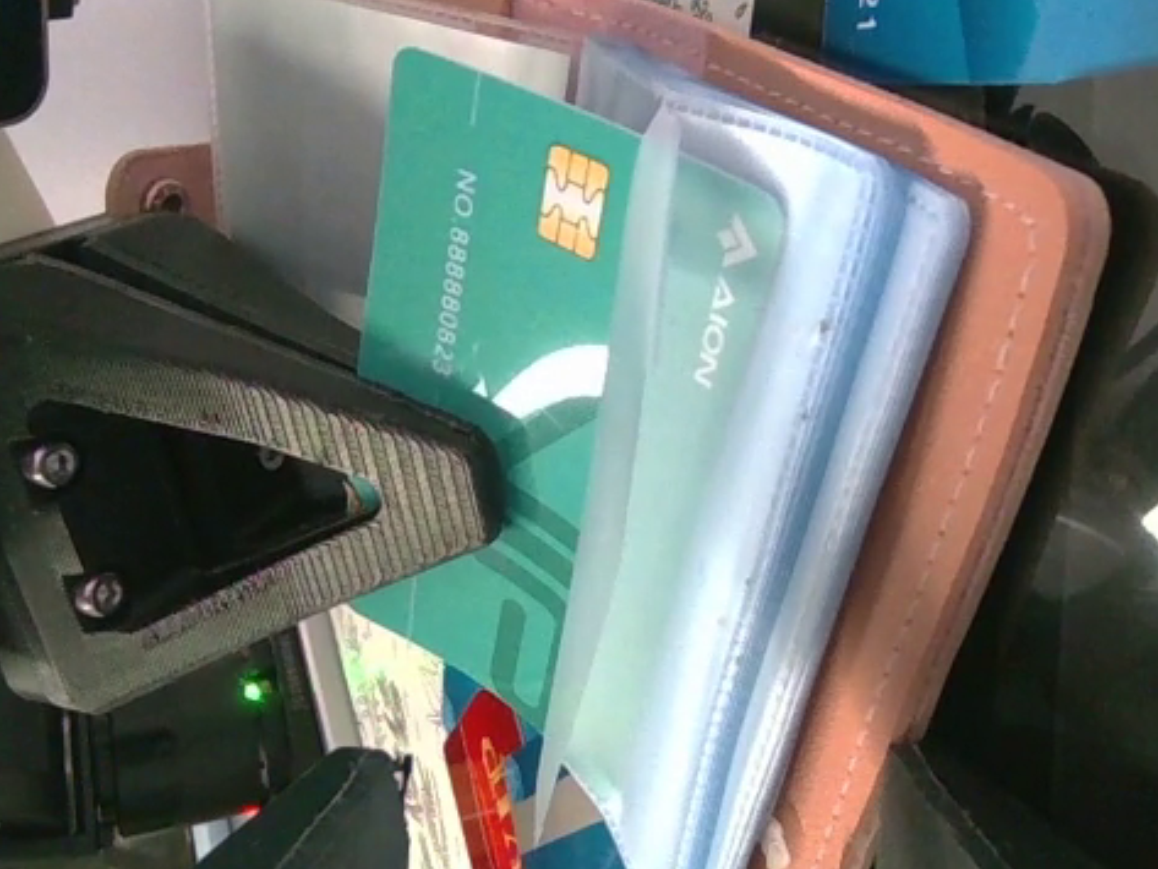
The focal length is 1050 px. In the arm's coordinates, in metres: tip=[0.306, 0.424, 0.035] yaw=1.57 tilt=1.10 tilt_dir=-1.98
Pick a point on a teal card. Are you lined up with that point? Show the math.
Teal card: pixel (510, 167)
Going straight down, the gripper lands at: (787, 770)
Gap right in the picture ≈ -0.031 m
Gap up in the picture ≈ 0.061 m
Picture right, in the arm's axes = (cos(yaw), sin(yaw)) = (cos(1.57), sin(1.57)) = (0.001, 1.000)
Picture up, in the arm's axes = (-sin(yaw), cos(yaw)) = (-1.000, 0.001)
Move = gap right × picture right + gap up × picture up = -0.031 × (0.001, 1.000) + 0.061 × (-1.000, 0.001) = (-0.061, -0.031) m
New position = tip + move = (0.306, 0.424) + (-0.061, -0.031) = (0.245, 0.393) m
Length of the move = √((-0.061)² + (-0.031)²) = 0.068 m
Lined up (within 0.02 m)? 0.068 ≥ 0.02, so no
